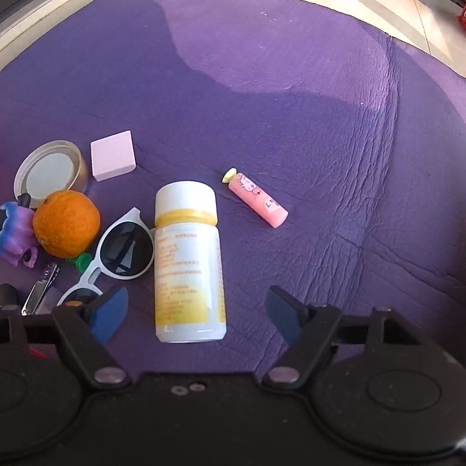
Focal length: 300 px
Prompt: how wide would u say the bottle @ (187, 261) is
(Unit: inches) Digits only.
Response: 1.7

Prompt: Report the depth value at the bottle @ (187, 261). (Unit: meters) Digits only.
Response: 0.179

